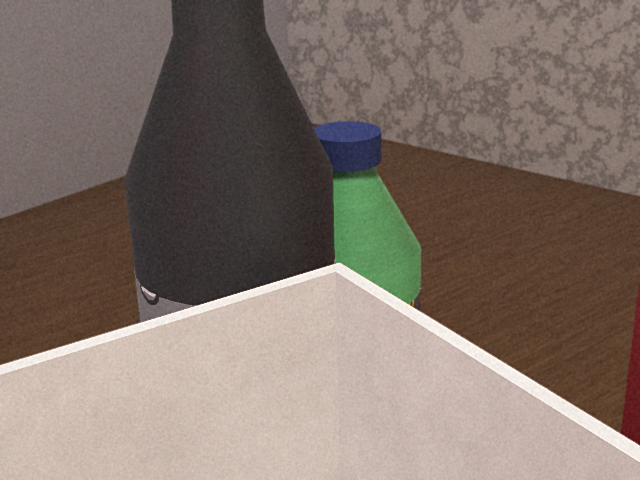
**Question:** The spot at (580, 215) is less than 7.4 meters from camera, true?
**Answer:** Yes

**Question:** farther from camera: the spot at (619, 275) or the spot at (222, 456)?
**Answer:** Comparing how far the spot at (619, 275) and the spot at (222, 456) are from the camera, the farther is the spot at (619, 275).

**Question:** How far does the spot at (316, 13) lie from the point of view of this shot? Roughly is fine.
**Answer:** From where the picture was taken, the spot at (316, 13) is about 3.9 meters away.

